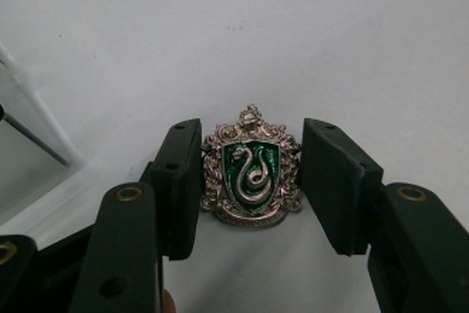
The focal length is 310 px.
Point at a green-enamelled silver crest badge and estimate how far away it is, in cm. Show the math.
Pixel: (249, 150)
Endpoints: (203, 166), (297, 166)
Size in the image = 297 − 203 = 94 px
Real size ≈ 2.9 cm
Distance = focal length × real size ÷ size in the image = 310 × 2.9 ÷ 94 = 9.6 cm
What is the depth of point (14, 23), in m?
0.145
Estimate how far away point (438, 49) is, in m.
0.134
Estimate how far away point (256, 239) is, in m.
0.102
